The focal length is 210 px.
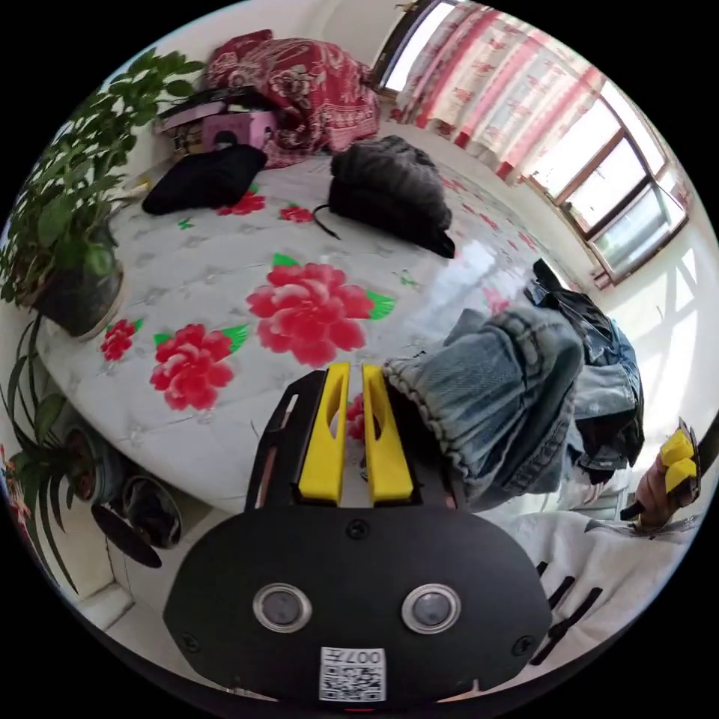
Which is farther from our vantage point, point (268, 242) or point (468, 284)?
point (468, 284)

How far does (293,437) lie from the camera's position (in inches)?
2.99

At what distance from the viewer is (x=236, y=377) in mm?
231

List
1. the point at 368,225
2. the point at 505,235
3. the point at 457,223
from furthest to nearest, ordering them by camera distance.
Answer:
the point at 505,235 > the point at 457,223 > the point at 368,225

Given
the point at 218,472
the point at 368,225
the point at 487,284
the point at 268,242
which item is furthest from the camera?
the point at 487,284

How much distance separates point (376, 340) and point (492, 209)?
4.774ft

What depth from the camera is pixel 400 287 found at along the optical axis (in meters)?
0.38

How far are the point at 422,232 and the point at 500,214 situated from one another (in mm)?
1238

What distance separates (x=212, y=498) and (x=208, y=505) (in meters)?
0.01

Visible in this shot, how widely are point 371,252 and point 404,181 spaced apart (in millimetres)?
177

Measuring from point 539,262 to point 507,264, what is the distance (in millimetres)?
340

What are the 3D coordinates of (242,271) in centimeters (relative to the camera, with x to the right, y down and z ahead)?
(-19.1, -14.7, 28.4)

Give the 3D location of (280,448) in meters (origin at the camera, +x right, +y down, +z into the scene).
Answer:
(-0.031, 0.032, 0.072)

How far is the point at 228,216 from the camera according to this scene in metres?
0.32

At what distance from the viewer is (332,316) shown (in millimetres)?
304

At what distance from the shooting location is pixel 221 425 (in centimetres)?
20.2

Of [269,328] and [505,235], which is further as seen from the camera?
[505,235]

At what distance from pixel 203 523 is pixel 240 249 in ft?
1.34

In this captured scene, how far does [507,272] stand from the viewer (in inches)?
24.39

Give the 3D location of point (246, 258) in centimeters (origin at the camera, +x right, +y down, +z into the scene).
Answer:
(-19.3, -17.7, 29.5)

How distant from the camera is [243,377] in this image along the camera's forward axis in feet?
0.77

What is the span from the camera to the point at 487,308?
0.46 metres

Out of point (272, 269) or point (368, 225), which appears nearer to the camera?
point (272, 269)
